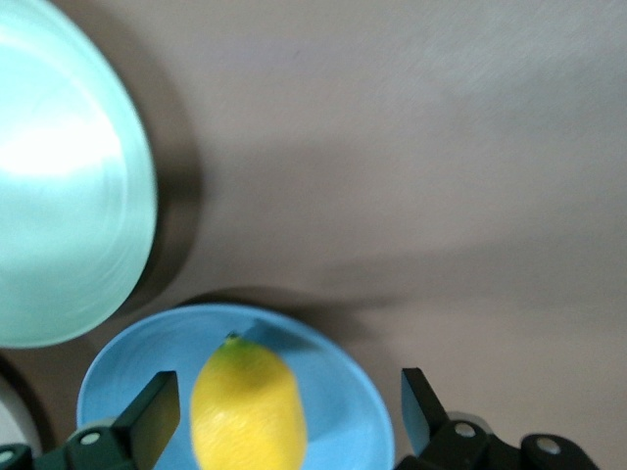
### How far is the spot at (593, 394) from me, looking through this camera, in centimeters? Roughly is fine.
23 centimeters

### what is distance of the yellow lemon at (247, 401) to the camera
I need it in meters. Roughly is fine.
0.19 meters

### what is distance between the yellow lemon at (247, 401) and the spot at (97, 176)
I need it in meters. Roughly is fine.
0.15 meters

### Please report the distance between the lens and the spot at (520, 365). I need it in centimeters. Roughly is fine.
23 centimeters

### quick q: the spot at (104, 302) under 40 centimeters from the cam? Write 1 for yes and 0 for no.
1

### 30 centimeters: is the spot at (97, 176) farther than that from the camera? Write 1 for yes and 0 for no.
0

